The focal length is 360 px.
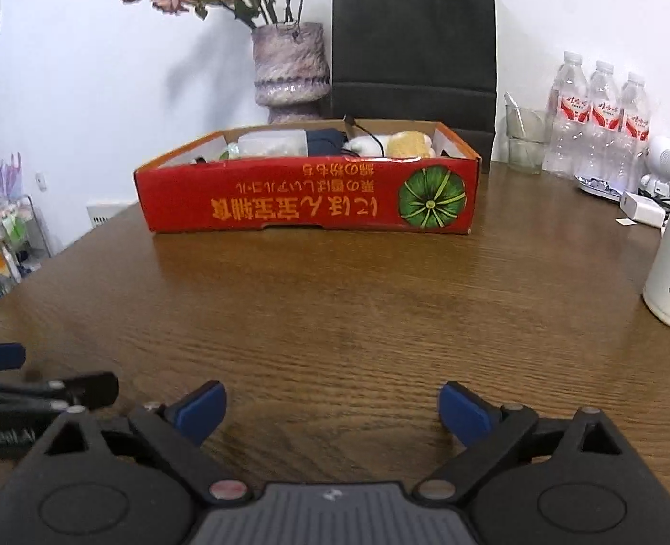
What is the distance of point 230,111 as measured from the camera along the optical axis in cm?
70.0

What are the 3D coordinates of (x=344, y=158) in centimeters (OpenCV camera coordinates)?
(0.8, -9.0, 27.4)

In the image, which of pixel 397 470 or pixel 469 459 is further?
pixel 397 470

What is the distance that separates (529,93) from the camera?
0.486m

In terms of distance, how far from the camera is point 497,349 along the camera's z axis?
0.181 meters

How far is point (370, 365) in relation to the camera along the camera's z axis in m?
0.178

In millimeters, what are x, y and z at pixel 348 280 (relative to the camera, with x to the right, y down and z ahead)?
(10, 6, 246)

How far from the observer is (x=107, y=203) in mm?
993

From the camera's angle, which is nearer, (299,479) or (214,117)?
(299,479)

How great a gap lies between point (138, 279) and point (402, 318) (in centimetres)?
21.3

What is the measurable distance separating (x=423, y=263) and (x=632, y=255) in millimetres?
241

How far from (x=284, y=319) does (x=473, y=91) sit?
16.70 inches

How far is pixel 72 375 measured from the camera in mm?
173

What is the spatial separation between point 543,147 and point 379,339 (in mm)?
476

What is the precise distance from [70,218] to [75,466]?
150.2cm

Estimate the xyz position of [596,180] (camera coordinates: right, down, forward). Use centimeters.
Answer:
(41.3, -15.5, 43.9)

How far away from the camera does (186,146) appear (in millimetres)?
399

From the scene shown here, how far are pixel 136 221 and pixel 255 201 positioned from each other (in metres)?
0.193

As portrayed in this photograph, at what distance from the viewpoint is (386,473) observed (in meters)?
0.125

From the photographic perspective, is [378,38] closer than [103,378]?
No

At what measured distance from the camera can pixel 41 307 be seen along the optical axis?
0.785 ft

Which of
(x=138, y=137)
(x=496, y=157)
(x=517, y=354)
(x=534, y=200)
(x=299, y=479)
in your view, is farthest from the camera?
(x=138, y=137)

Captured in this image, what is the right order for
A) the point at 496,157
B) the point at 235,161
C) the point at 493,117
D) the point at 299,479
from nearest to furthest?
the point at 299,479 → the point at 235,161 → the point at 493,117 → the point at 496,157
